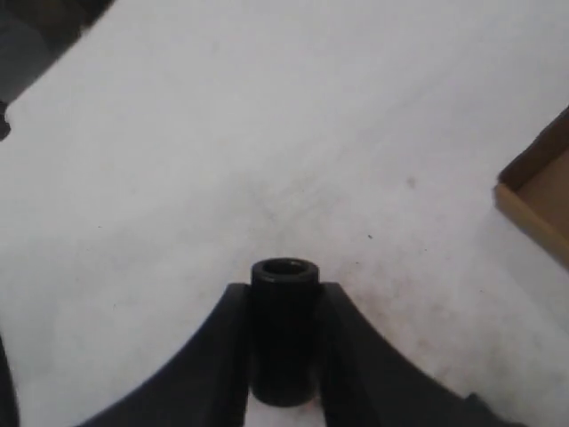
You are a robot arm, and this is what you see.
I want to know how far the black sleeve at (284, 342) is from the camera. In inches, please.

4.1

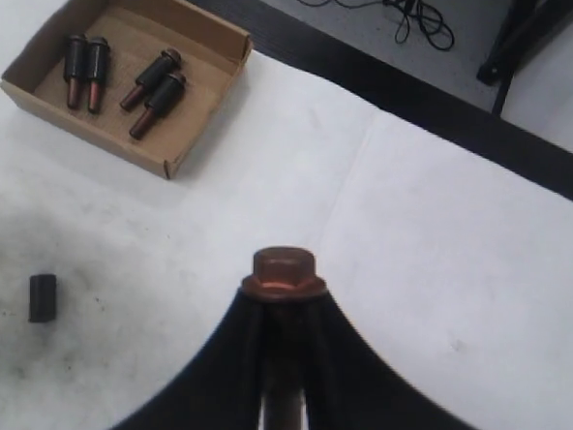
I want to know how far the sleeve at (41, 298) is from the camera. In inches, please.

14.1

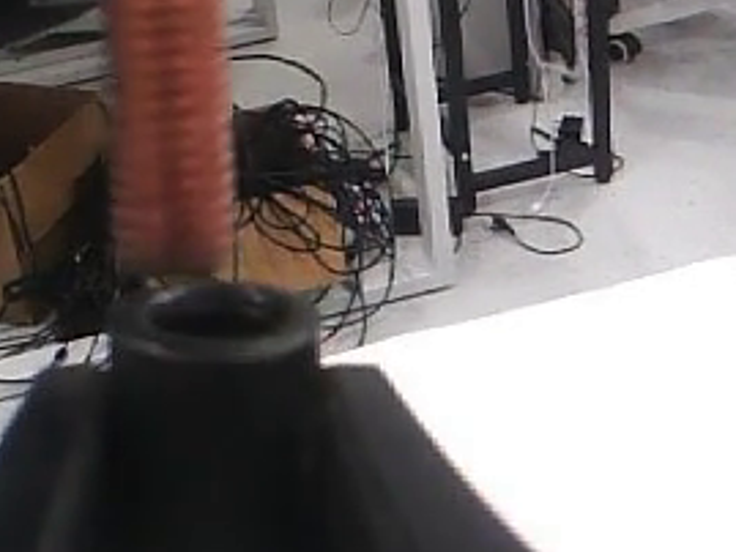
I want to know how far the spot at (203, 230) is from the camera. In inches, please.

4.4

